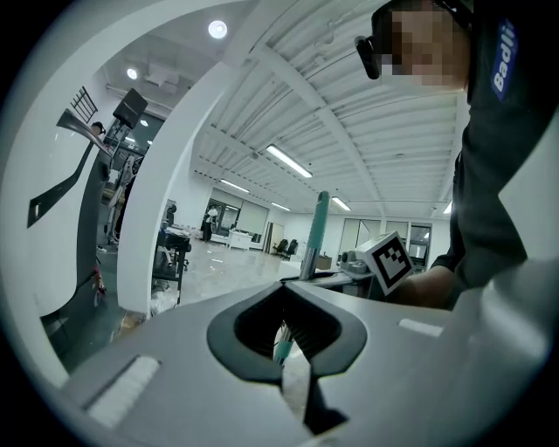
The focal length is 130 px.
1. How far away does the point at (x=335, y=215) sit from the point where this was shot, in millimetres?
4802 mm
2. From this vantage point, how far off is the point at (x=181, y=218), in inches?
175.9 in
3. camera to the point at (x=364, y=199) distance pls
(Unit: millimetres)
3727 mm
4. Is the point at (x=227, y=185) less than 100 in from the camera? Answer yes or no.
no
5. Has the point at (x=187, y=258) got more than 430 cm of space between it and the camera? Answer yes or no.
no
